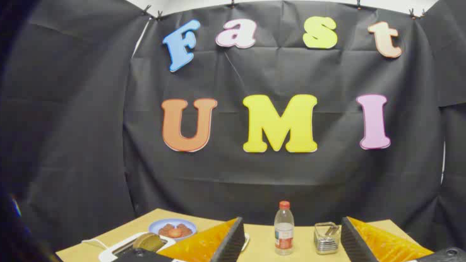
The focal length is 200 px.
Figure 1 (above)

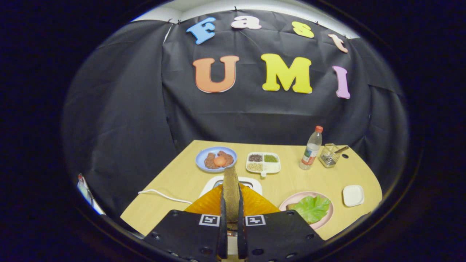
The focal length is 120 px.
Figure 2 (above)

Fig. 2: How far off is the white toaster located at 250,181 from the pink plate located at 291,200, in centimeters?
22.0 cm.
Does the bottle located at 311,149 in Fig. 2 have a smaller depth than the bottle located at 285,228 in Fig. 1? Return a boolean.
True
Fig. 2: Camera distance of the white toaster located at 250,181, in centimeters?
23.4 cm.
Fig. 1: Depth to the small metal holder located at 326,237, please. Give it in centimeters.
51.1 cm.
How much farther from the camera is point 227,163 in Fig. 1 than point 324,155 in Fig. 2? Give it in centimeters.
50.5 cm.
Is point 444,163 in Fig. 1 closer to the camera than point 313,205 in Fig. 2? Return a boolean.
False
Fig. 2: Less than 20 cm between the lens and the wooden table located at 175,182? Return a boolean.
False
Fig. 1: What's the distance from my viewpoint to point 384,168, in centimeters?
77.5 cm.
